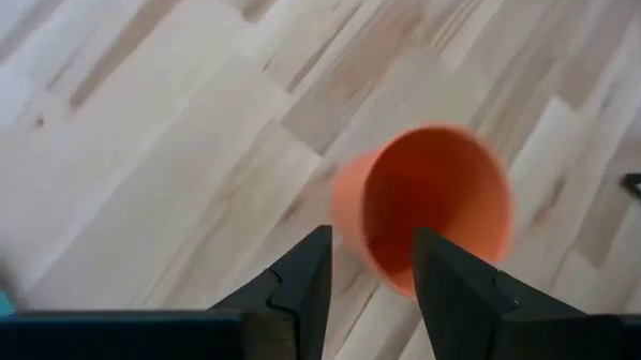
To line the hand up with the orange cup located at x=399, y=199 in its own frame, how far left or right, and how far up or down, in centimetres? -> 2.4 cm to the right, 3.1 cm down
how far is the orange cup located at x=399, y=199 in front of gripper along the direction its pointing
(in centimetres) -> ~11.0 cm
